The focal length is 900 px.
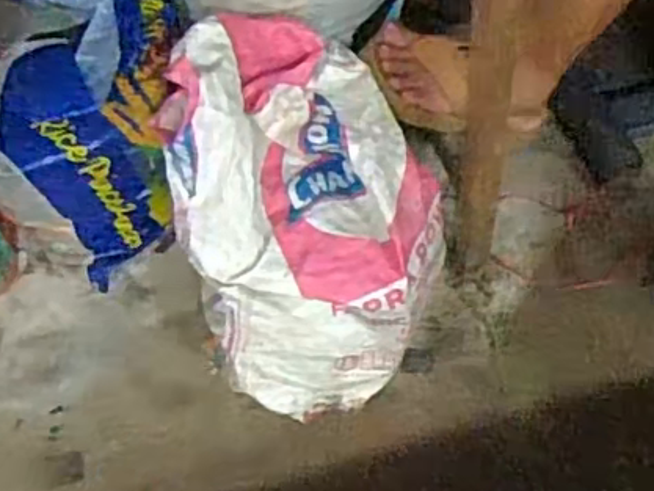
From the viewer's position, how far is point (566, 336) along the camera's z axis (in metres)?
1.156

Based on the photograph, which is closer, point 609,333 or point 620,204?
point 609,333

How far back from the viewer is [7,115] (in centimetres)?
105.2

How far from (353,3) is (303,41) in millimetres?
82

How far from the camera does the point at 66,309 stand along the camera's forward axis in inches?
49.04

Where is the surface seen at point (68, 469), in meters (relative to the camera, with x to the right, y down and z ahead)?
(-0.320, 0.278, 1.122)

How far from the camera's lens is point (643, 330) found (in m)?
1.147

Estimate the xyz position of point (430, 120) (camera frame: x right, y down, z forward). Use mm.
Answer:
(129, -156, 1118)

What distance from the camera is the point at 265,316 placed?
3.523ft

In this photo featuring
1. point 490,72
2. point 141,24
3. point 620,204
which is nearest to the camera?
point 490,72

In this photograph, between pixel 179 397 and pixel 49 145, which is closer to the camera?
pixel 49 145

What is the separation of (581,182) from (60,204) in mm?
725

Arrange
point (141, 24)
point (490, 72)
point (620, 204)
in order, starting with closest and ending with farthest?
point (490, 72) < point (141, 24) < point (620, 204)

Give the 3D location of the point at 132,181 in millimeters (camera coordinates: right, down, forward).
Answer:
(-247, -82, 1152)

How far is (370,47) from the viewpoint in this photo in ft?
3.585

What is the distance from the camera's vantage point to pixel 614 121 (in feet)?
4.298

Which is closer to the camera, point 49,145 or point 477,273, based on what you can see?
point 49,145

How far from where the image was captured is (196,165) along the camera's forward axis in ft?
3.178

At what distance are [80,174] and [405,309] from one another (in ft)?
1.378

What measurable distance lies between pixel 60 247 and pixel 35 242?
4.4 cm

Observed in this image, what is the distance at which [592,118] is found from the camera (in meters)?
1.316

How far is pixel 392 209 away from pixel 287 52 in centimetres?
21.3

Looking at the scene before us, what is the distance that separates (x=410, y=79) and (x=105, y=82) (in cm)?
36.3
